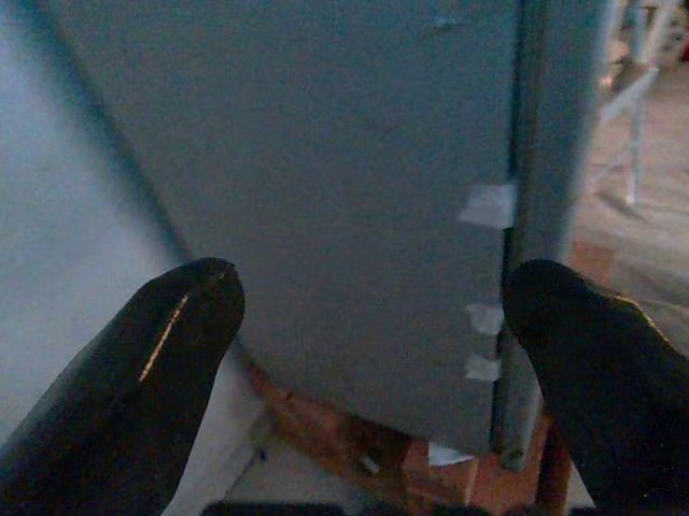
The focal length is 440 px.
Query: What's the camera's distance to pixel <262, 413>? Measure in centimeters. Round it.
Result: It's roughly 90 cm from the lens.
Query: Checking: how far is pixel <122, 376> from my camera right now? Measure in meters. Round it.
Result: 0.06 m, roughly.
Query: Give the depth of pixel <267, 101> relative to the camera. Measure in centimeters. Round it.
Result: Roughly 34 cm from the viewpoint.
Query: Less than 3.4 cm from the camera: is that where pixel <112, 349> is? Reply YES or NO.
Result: NO
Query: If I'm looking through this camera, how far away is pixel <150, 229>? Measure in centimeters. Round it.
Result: Approximately 59 cm.
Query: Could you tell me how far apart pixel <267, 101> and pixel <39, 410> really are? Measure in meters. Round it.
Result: ~0.31 m
